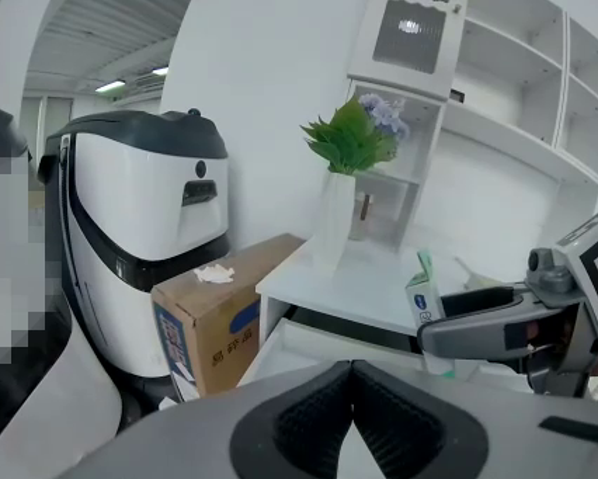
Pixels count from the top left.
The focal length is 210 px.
How far is it from pixel (x=204, y=347) over to pixel (x=159, y=281)? [cm]
approximately 27.5 centimetres
How far is it from pixel (x=280, y=336) over to pixel (x=531, y=193)? [cm]
approximately 111.7 centimetres
How far is it from pixel (x=232, y=135) over to pixel (x=174, y=379)? [cm]
approximately 98.3 centimetres
What's the camera's distance to pixel (x=159, y=281)? [cm]
approximately 57.8 centimetres
Where along the depth axis is pixel (x=280, y=336), counting from the camera? [cm]
approximately 43.6 centimetres
Camera-to-pixel (x=174, y=379) range? [cm]
approximately 53.1 centimetres
Along the viewing direction, how far away is pixel (x=232, y=135)? [cm]
approximately 96.1 centimetres
Need the farther of pixel (x=204, y=347) and pixel (x=531, y=193) from the camera.
pixel (x=531, y=193)
